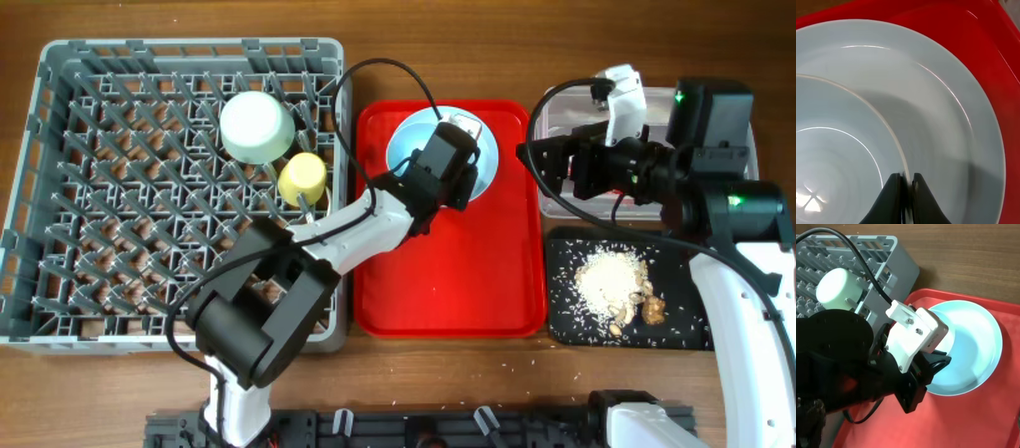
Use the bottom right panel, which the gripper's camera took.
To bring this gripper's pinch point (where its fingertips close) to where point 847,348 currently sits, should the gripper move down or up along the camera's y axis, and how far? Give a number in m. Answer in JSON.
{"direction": "up", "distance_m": 0.024}

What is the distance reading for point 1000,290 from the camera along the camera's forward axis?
1.253ft

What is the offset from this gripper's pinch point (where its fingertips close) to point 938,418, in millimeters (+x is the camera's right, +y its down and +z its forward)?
(46, 107, 249)

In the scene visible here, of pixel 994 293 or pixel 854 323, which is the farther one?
pixel 994 293

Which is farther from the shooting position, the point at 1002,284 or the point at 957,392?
the point at 1002,284

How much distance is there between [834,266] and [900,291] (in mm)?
306

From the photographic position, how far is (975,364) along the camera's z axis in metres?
0.346

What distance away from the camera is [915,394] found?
0.792ft

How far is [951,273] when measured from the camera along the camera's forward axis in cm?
45.3

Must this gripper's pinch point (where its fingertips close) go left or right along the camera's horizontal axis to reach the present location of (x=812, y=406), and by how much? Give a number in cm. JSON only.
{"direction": "left", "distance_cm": 4.7}

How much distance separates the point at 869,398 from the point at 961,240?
0.424 metres

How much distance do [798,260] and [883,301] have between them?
447mm

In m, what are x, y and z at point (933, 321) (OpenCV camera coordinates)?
(0.029, -0.016, 0.221)

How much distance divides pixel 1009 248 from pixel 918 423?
39.5cm

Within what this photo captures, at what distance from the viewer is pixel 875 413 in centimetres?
40.3

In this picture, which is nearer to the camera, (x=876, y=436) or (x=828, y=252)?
(x=876, y=436)

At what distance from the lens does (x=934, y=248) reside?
509 millimetres

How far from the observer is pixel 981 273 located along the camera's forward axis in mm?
417

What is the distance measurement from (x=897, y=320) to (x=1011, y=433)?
0.771 feet

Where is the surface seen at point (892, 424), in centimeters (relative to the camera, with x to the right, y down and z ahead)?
(-2.9, 16.5, 37.9)

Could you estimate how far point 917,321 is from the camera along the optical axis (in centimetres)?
23.0

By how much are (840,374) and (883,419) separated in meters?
0.232

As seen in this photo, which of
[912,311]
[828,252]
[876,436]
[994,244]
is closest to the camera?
[912,311]

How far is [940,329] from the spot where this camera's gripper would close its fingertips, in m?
0.142

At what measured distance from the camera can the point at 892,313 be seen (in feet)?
0.773

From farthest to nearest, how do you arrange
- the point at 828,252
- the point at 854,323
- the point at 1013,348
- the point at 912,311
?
the point at 828,252 → the point at 1013,348 → the point at 912,311 → the point at 854,323

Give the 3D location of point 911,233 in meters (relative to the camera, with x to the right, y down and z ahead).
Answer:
(0.011, -0.292, 0.573)
